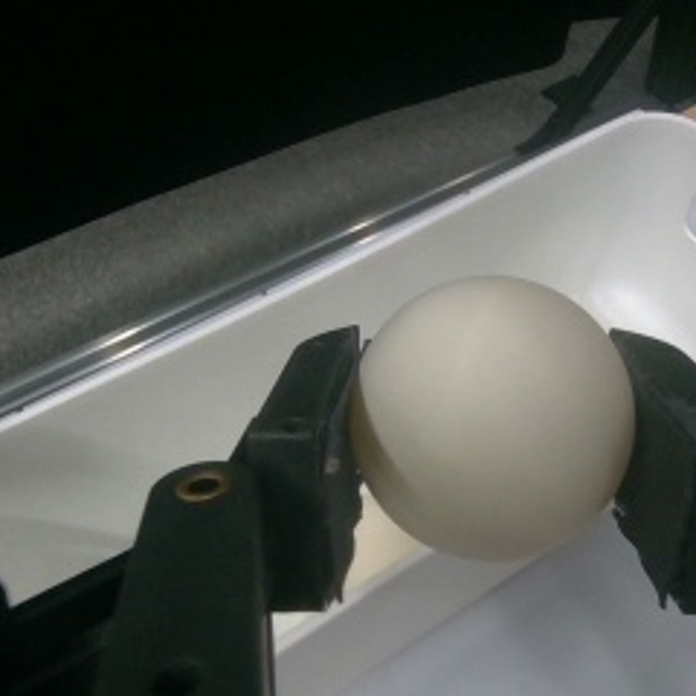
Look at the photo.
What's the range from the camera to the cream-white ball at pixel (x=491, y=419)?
8.3 cm

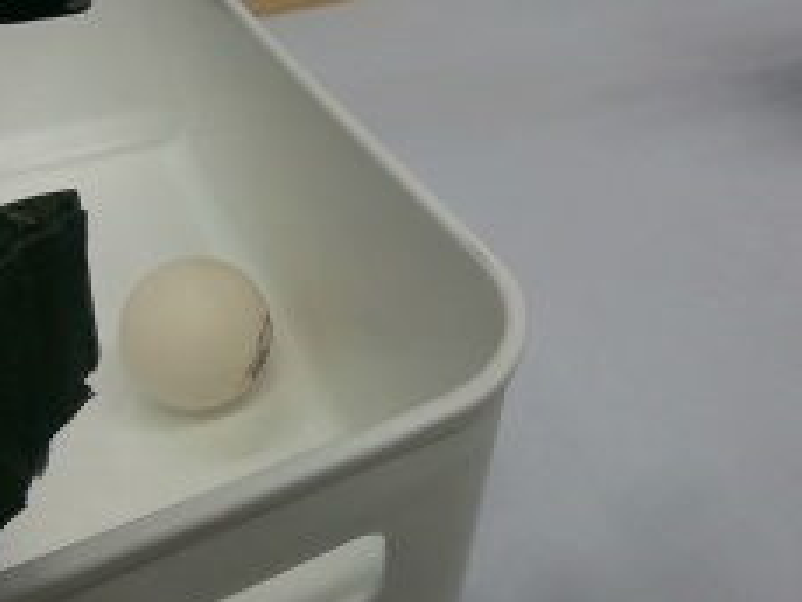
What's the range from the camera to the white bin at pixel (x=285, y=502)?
8.7 cm

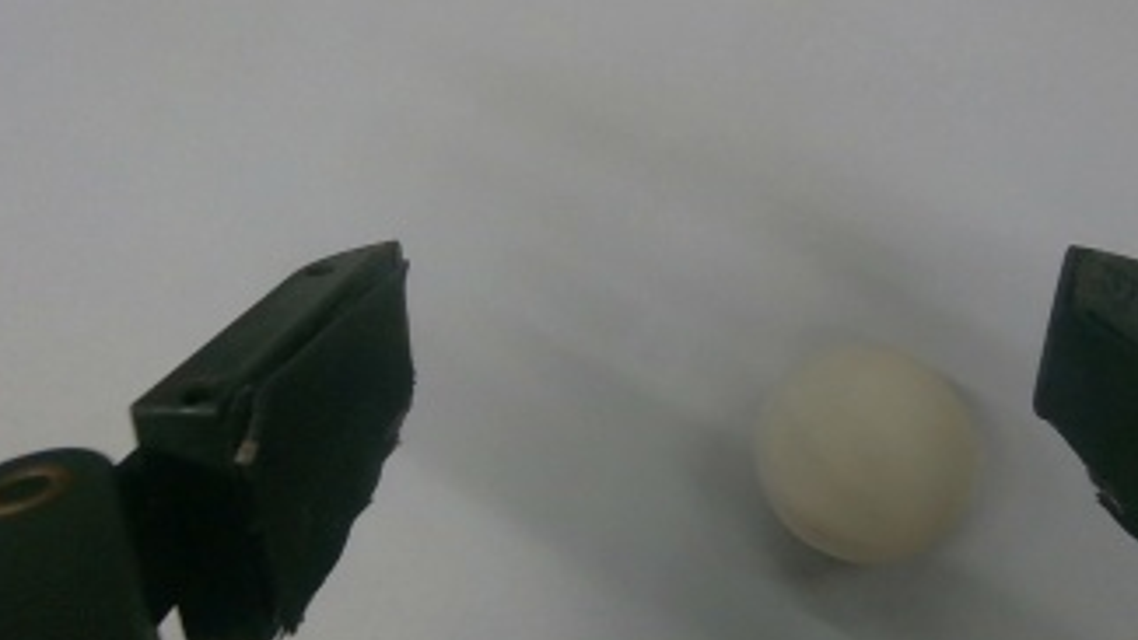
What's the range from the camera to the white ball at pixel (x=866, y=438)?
12.9 cm

